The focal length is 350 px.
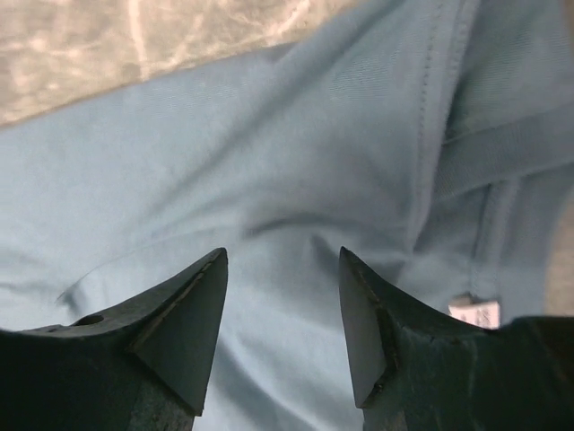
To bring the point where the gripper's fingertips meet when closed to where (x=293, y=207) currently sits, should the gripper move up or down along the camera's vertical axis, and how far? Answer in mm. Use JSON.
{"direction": "up", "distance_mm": 21}

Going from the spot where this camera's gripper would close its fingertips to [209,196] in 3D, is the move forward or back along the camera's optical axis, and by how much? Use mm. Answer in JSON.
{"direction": "forward", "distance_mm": 26}

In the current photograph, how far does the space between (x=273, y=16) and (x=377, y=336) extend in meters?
0.122

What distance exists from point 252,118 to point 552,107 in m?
0.114

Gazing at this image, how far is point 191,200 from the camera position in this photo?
179 millimetres

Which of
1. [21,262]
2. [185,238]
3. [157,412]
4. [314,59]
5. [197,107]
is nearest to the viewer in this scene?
[157,412]

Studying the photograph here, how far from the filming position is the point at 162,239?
19.2cm

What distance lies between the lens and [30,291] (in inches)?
9.46

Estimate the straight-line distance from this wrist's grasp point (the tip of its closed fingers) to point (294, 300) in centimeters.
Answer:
4.5

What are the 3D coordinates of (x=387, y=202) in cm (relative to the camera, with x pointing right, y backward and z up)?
(4.0, -15.2, 0.5)

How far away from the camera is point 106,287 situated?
0.703ft

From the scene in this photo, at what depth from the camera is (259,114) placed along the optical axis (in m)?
0.153

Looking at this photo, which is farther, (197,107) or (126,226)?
(126,226)

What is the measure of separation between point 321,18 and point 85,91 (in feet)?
0.391

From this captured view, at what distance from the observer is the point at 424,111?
0.436 feet

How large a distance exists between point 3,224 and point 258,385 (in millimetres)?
189

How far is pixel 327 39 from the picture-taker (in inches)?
5.30

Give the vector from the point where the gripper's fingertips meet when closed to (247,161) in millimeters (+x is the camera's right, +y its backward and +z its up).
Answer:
(-16, -13, 43)

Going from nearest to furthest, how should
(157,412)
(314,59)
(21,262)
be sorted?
(157,412)
(314,59)
(21,262)

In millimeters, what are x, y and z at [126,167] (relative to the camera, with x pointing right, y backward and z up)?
(-87, -181, 24)

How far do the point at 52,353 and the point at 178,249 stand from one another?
0.490ft

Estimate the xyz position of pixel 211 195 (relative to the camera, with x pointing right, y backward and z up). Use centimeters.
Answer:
(-4.1, -17.5, 0.9)

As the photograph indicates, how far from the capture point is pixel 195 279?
0.106 metres

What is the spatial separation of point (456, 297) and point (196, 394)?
11.7cm

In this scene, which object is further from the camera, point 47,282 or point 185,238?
point 47,282

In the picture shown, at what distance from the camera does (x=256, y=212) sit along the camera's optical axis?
0.172 m
